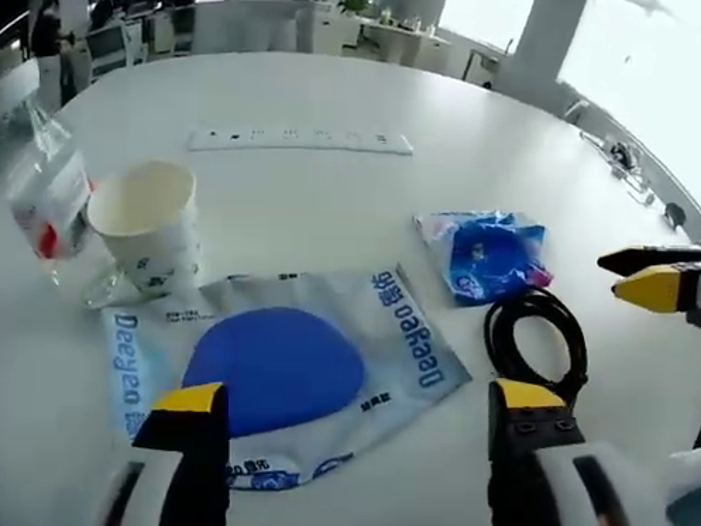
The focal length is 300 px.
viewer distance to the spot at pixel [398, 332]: 187 mm
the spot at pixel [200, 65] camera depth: 556 mm
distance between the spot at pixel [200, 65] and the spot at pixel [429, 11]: 4446 mm
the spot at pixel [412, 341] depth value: 183 mm
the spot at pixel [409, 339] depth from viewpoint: 184 mm
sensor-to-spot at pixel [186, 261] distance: 165 mm
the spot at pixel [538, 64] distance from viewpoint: 1830 mm
